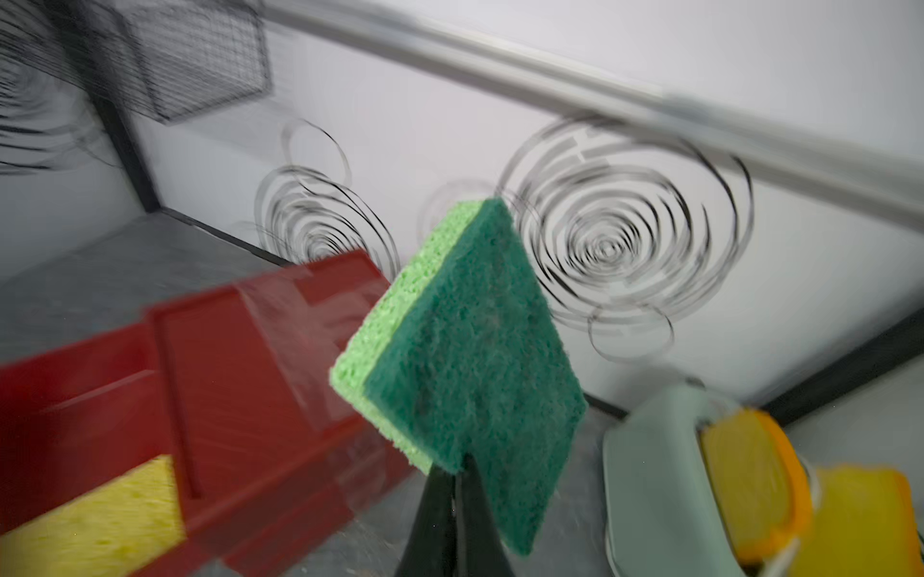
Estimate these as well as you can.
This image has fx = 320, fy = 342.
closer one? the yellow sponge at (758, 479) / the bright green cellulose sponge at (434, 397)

the bright green cellulose sponge

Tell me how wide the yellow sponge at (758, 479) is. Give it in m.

~0.078 metres

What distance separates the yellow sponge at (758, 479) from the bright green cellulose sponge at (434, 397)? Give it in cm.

~36.6 centimetres

